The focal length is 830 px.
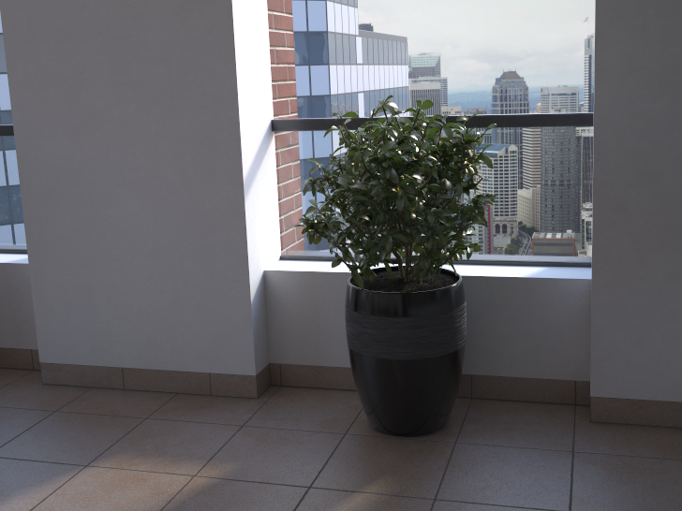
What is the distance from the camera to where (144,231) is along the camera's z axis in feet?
11.1

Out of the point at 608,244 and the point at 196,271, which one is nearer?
the point at 608,244

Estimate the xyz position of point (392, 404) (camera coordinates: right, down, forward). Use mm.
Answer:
(182, 520, 2909)

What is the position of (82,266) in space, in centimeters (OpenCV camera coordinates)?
(-107, 4, 349)

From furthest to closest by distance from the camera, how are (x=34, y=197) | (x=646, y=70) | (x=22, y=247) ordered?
(x=22, y=247)
(x=34, y=197)
(x=646, y=70)

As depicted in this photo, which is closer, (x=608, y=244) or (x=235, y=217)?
(x=608, y=244)

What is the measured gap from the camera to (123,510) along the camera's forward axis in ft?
8.46

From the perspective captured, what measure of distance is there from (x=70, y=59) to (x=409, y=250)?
1547 millimetres

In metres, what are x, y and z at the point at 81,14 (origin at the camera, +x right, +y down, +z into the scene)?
(-1.01, -0.94, 3.25)

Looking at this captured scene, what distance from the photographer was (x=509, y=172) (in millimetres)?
3245

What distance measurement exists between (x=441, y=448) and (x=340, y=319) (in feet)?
2.42

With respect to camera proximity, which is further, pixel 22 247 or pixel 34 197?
pixel 22 247

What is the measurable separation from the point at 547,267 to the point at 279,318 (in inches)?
43.6

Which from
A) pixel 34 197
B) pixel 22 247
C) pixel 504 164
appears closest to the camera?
pixel 504 164

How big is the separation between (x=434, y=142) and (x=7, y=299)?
7.11ft

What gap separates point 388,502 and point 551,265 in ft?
4.03

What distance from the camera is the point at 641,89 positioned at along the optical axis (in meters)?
2.72

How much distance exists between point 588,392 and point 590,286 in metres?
0.42

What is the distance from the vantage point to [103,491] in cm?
270

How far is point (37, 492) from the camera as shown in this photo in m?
2.72

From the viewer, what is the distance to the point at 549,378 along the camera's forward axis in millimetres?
3179

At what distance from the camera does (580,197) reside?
10.5 feet

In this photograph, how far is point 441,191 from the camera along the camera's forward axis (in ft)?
8.88
